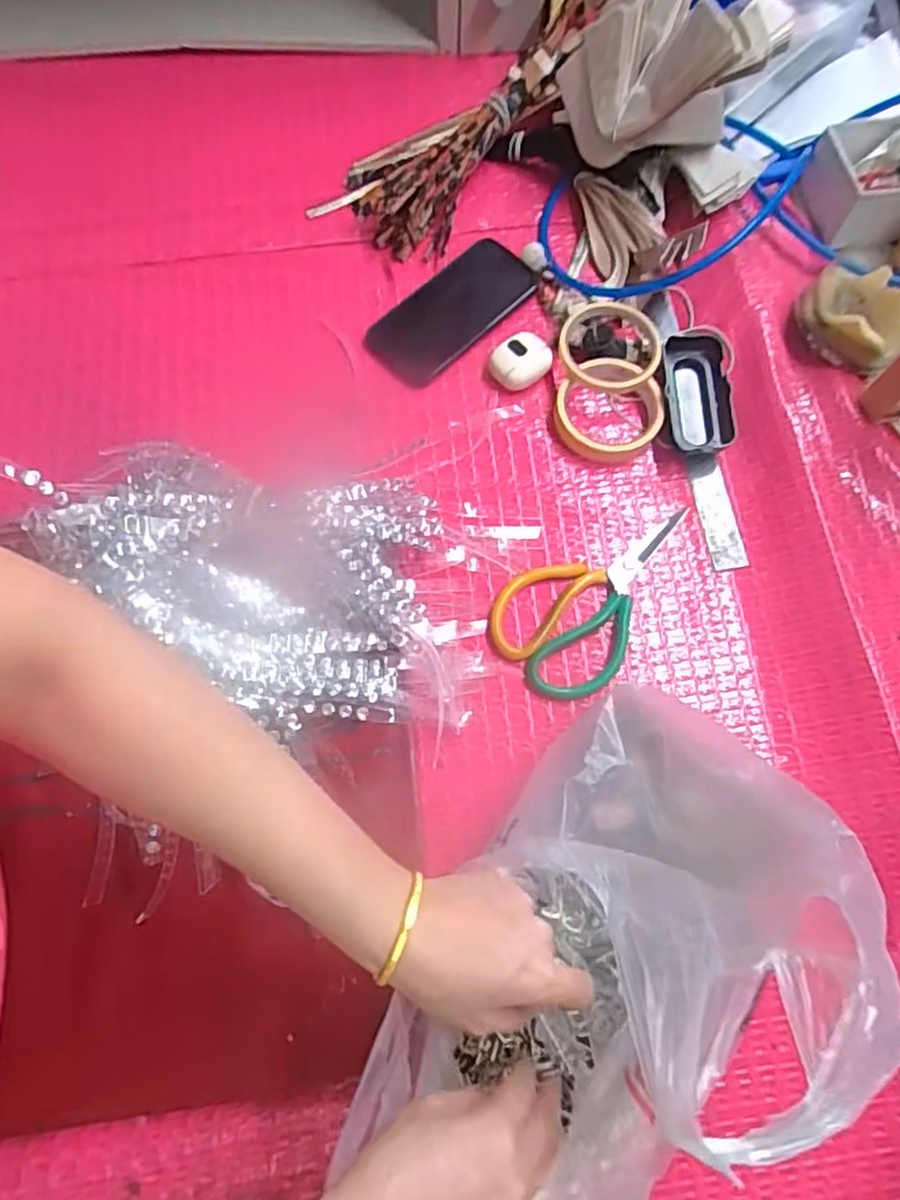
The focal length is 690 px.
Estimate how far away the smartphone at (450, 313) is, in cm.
62.5
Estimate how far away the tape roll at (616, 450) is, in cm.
58.5
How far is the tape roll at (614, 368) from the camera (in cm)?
59.7
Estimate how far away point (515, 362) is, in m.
0.59
